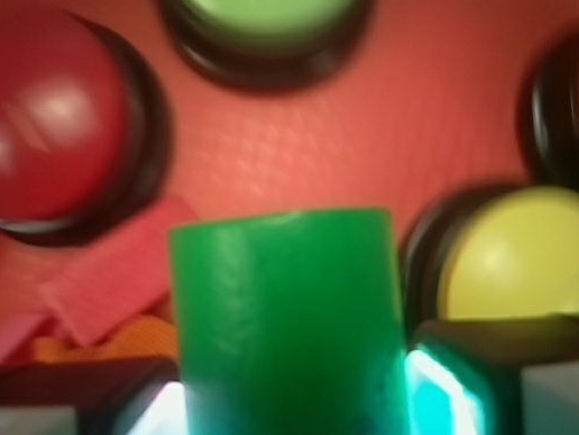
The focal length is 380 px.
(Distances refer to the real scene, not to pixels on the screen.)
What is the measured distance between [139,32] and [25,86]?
5.1 cm

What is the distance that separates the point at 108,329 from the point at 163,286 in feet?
0.077

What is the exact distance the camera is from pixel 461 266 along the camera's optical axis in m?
0.113

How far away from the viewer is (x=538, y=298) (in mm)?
112

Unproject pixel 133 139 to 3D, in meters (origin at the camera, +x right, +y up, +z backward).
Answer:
(-0.054, 0.027, -0.132)

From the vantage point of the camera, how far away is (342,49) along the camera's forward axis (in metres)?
0.152

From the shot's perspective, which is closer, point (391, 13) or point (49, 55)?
point (49, 55)

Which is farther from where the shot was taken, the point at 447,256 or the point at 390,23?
the point at 390,23

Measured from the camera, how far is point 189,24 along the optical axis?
12.9 centimetres

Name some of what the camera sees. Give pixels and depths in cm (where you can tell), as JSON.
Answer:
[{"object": "yellow button", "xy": [534, 254], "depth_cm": 11.3}, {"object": "green button", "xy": [265, 0], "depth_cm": 12.0}, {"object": "red button", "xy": [36, 116], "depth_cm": 11.4}, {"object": "cylinder", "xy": [288, 357]}]

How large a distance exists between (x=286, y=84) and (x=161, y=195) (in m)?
0.064

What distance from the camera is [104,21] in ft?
0.485

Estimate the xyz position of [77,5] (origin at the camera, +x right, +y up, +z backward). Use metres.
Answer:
(-0.084, 0.084, -0.148)

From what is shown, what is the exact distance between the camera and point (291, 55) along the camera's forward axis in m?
0.138

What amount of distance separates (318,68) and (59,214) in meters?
0.107

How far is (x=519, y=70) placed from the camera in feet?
0.514

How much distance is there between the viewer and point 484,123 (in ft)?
0.504
